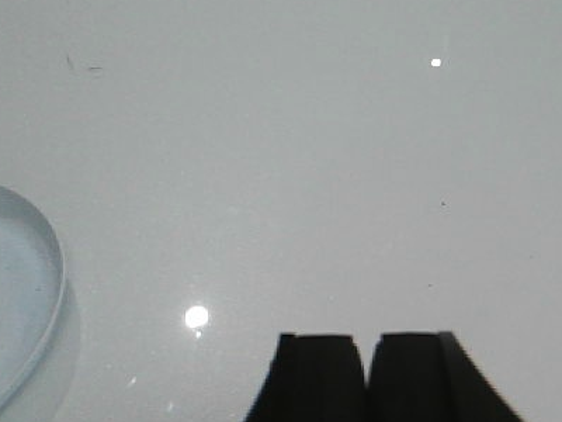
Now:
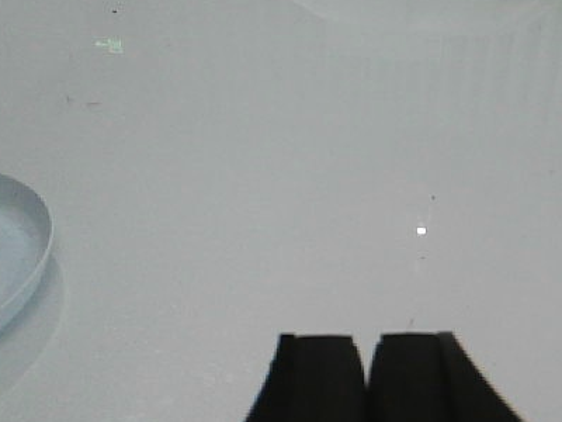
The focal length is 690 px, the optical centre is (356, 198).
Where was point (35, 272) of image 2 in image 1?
[51, 321]
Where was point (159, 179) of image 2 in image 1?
[167, 177]
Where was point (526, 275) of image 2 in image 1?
[533, 308]
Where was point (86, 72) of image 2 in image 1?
[83, 20]
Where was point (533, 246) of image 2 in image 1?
[543, 270]
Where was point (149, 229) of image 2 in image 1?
[160, 247]
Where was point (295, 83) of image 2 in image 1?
[306, 36]
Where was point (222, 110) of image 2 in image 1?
[229, 77]
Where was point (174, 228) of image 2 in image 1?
[185, 245]
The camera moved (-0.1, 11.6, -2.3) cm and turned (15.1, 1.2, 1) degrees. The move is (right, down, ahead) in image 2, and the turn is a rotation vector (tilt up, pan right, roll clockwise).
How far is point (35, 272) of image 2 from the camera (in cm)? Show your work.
In image 1: (51, 321)
Lens distortion: small
Without the rotation = (51, 321) rotated by (-15.1, -1.2, -1) degrees = (9, 531)
Parallax in y = 531 − 272 = 259 px
Pixels from centre = 531 − 198 = 333 px
Depth = (focal length × move down − pixels from centre × move ahead) / parallax = (690 × 11.6 − 333 × (-2.3)) / 259 = (8004 − (-765.9)) / 259 = 8769.9 / 259 = 33.9 cm
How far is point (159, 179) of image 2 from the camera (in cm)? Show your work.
In image 1: (167, 177)
Lens distortion: small
Without the rotation = (167, 177) rotated by (-15.1, -1.2, -1) degrees = (147, 366)
Parallax in y = 366 − 179 = 187 px
Pixels from centre = 366 − 198 = 168 px
Depth = (focal length × move down − pixels from centre × move ahead) / parallax = (690 × 11.6 − 168 × (-2.3)) / 187 = (8004 − (-386.4)) / 187 = 8390.4 / 187 = 44.9 cm
